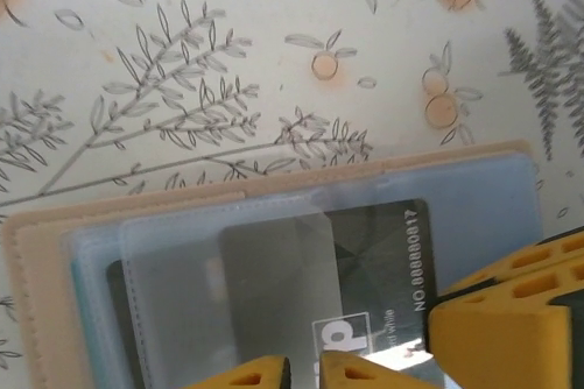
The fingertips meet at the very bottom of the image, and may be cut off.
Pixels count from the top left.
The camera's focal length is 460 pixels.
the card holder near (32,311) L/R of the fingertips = Left.
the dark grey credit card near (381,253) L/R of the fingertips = Right.
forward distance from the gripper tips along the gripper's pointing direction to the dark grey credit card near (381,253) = 3 cm.
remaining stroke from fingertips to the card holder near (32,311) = 2 cm.
